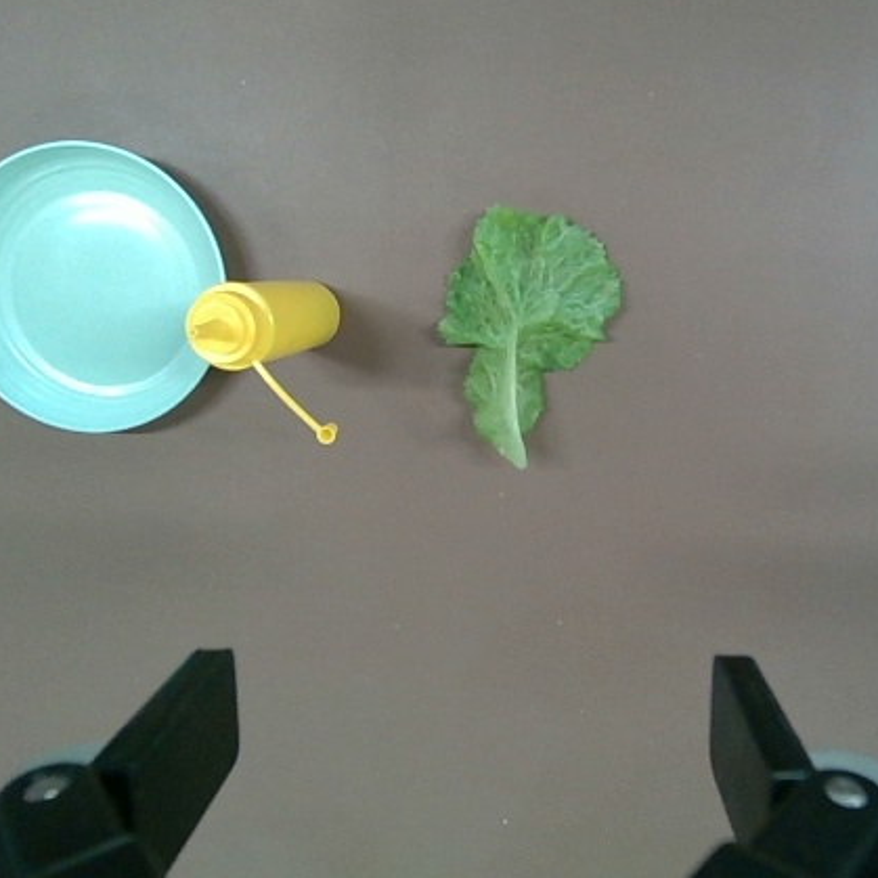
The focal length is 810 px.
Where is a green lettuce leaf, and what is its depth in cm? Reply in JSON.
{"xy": [527, 304], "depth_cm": 54.6}
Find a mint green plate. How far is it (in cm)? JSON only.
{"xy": [72, 286], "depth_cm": 56.8}
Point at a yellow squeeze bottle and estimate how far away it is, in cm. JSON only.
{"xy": [269, 319], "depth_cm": 43.7}
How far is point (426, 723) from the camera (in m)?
0.615
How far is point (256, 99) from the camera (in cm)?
55.3
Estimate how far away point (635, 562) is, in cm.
59.1
